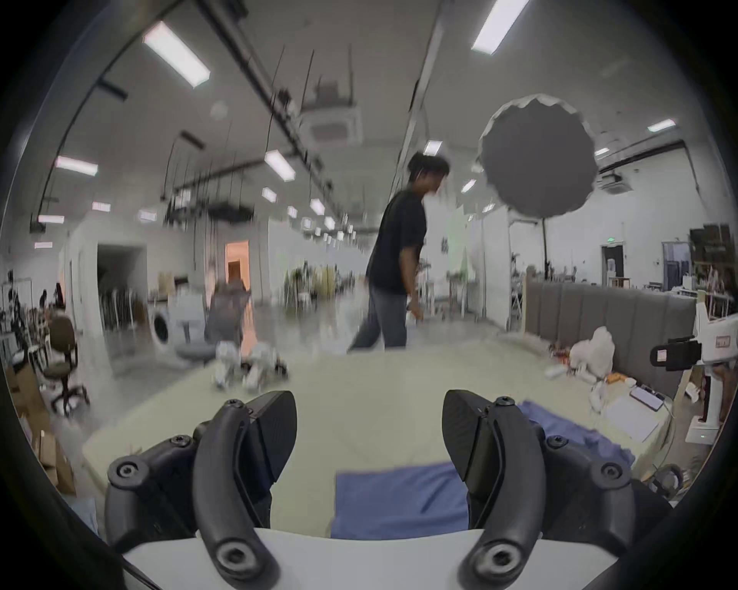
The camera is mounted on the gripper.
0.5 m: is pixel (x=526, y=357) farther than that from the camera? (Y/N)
Y
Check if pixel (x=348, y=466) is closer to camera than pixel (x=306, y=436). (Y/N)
Y
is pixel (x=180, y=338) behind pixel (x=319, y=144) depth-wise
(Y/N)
N
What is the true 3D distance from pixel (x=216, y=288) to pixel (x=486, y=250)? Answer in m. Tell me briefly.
It's about 3.88 m.
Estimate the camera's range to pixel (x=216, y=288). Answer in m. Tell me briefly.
About 1.91 m from the camera.
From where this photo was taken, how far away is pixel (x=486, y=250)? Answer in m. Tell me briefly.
About 3.29 m from the camera.
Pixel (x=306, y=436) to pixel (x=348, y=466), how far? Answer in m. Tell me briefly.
About 0.17 m.
